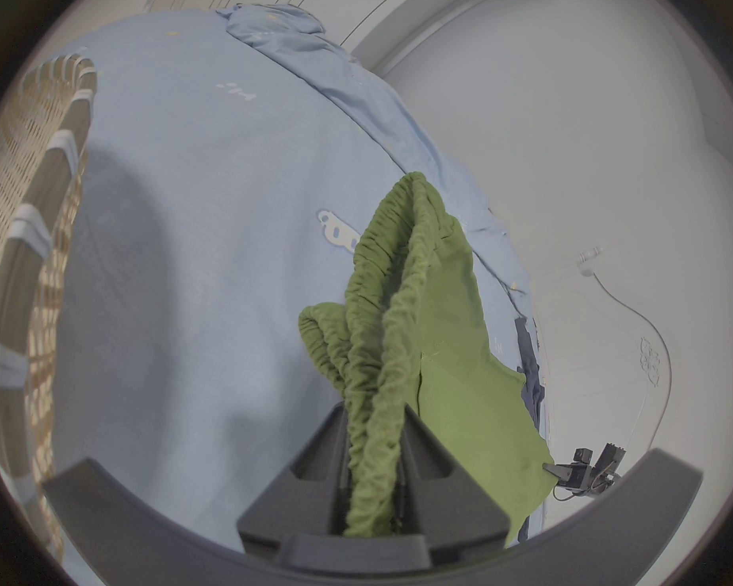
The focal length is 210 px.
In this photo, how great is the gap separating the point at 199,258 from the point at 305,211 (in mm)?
94

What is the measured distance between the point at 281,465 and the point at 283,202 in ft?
0.60

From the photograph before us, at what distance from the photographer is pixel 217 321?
96 mm

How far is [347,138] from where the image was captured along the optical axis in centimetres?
26.8

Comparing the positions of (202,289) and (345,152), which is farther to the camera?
(345,152)

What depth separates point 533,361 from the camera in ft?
1.67

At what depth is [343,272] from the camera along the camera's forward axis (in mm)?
170

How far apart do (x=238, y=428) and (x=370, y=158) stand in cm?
35.4

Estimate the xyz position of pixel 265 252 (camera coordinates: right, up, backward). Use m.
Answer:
(-0.068, 0.027, -0.128)

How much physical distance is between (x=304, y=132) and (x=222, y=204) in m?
0.16

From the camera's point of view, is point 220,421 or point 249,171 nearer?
point 220,421

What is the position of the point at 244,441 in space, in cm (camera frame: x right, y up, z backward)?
(-6.3, -7.6, -8.2)

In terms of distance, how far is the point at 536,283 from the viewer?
3.468 feet

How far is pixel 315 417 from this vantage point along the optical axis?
11.2cm

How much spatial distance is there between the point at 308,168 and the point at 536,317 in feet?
4.31

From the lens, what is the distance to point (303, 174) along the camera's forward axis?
0.18 m

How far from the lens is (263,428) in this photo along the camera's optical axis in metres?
0.09

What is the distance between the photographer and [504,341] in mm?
432

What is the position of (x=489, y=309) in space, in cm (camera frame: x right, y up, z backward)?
(27.9, -3.6, -42.2)

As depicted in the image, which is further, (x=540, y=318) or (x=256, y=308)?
(x=540, y=318)

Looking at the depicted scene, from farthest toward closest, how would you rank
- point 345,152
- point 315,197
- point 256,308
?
1. point 345,152
2. point 315,197
3. point 256,308

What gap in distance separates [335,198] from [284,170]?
5.7cm

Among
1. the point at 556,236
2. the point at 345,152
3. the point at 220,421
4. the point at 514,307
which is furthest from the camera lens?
the point at 556,236
